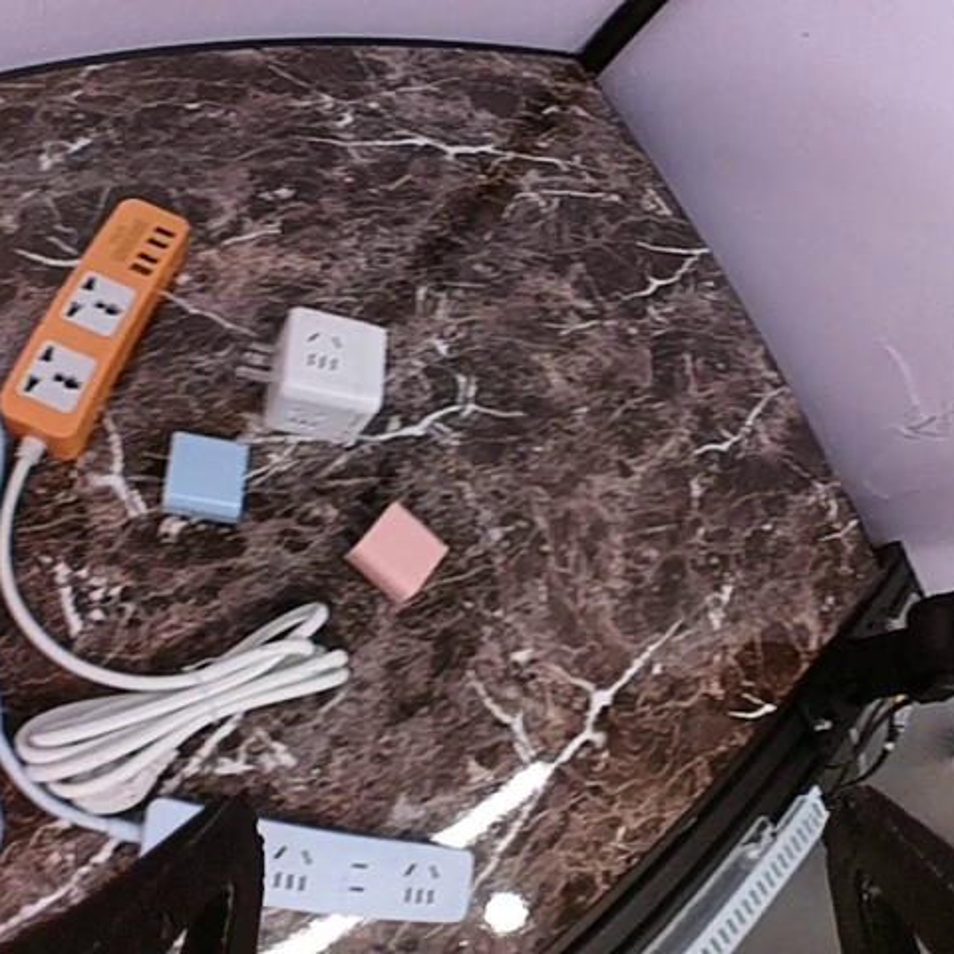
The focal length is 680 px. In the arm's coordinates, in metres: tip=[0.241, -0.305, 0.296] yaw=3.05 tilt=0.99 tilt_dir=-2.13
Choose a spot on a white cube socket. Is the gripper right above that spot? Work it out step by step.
White cube socket: pixel (330, 356)
Where the gripper would land: (242, 776)
Gap right in the image ~ 0.010 m
Gap up in the image ~ 0.221 m
Image right, in the arm's axes = (cos(yaw), sin(yaw)) = (cos(3.05), sin(3.05)) = (-0.996, 0.091)
Image up, in the arm's axes = (-sin(yaw), cos(yaw)) = (-0.091, -0.996)
Move = gap right * image right + gap up * image up = 0.010 * (-0.996, 0.091) + 0.221 * (-0.091, -0.996) = (-0.030, -0.219) m
Target = tip + move = (0.241, -0.305) + (-0.030, -0.219) = (0.211, -0.524) m
Distance to move = sqrt((-0.030)**2 + (-0.219)**2) = 0.221 m
Lined up (within 0.02 m)? 0.221 >= 0.02, so no
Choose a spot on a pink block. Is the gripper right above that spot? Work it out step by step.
Pink block: pixel (398, 555)
Where the gripper would land: (242, 776)
Gap right in the image ~ 0.072 m
Gap up in the image ~ 0.128 m
Image right, in the arm's axes = (cos(yaw), sin(yaw)) = (cos(3.05), sin(3.05)) = (-0.996, 0.091)
Image up, in the arm's axes = (-sin(yaw), cos(yaw)) = (-0.091, -0.996)
Move = gap right * image right + gap up * image up = 0.072 * (-0.996, 0.091) + 0.128 * (-0.091, -0.996) = (-0.083, -0.121) m
Target = tip + move = (0.241, -0.305) + (-0.083, -0.121) = (0.158, -0.426) m
Distance to move = sqrt((-0.083)**2 + (-0.121)**2) = 0.147 m
Lined up (within 0.02 m)? 0.147 >= 0.02, so no
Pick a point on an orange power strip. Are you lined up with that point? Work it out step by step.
Orange power strip: pixel (52, 396)
Where the gripper would land: (242, 776)
Gap right in the image ~ -0.133 m
Gap up in the image ~ 0.171 m
Image right, in the arm's axes = (cos(yaw), sin(yaw)) = (cos(3.05), sin(3.05)) = (-0.996, 0.091)
Image up, in the arm's axes = (-sin(yaw), cos(yaw)) = (-0.091, -0.996)
Move = gap right * image right + gap up * image up = -0.133 * (-0.996, 0.091) + 0.171 * (-0.091, -0.996) = (0.117, -0.182) m
Target = tip + move = (0.241, -0.305) + (0.117, -0.182) = (0.358, -0.487) m
Distance to move = sqrt(0.117**2 + (-0.182)**2) = 0.216 m
Lined up (within 0.02 m)? 0.216 >= 0.02, so no
